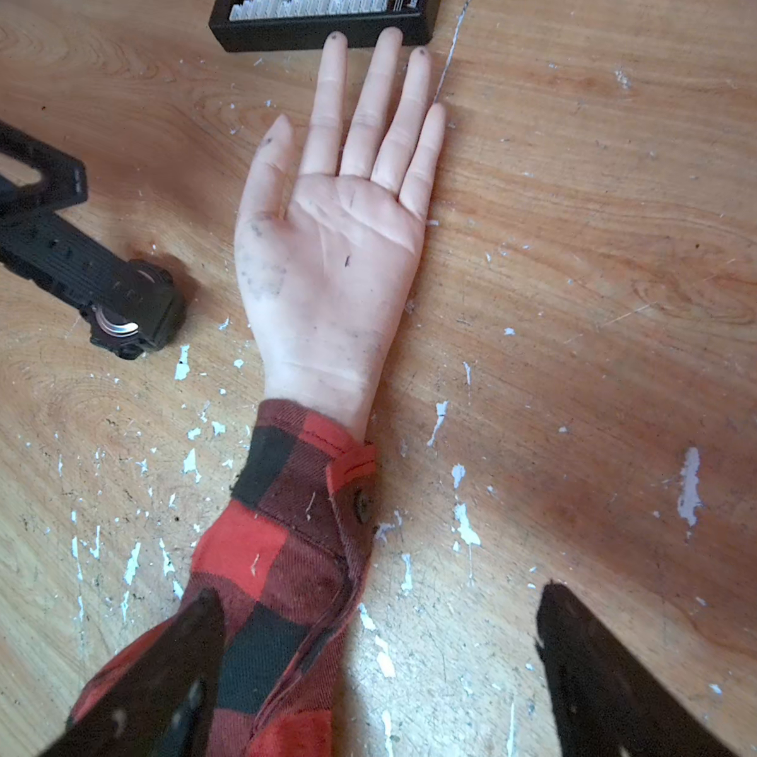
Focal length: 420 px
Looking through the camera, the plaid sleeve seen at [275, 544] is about 15.8 cm away.
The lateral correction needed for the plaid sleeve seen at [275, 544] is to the left.
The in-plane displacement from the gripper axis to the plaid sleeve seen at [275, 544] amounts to 4.1 cm left and 3.7 cm down.
